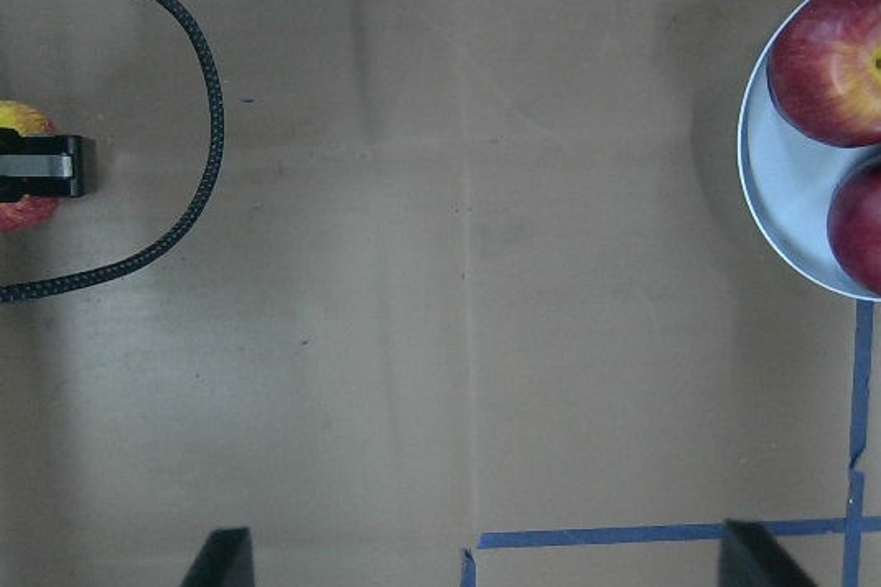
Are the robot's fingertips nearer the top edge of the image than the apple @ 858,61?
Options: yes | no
no
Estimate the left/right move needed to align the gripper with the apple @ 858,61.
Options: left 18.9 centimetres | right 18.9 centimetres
right 18.9 centimetres
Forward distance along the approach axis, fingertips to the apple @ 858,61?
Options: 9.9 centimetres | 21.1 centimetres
21.1 centimetres
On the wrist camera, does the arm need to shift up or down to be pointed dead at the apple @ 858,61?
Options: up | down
up
